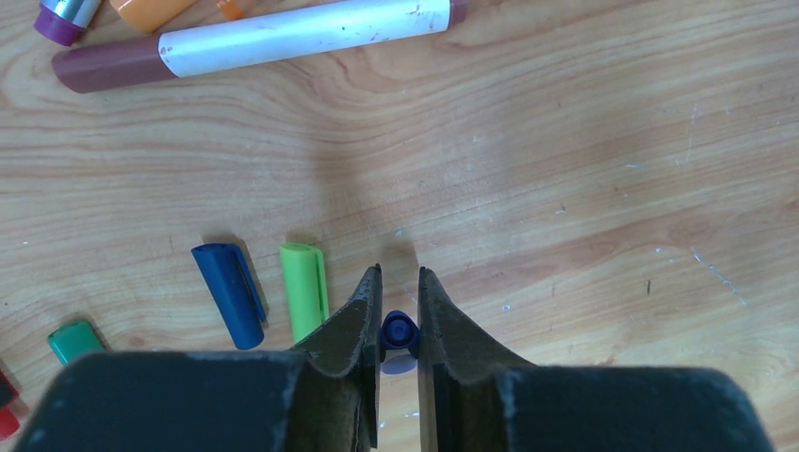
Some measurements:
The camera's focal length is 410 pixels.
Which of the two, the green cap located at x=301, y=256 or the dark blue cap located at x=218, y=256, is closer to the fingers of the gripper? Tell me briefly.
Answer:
It's the green cap that's closer.
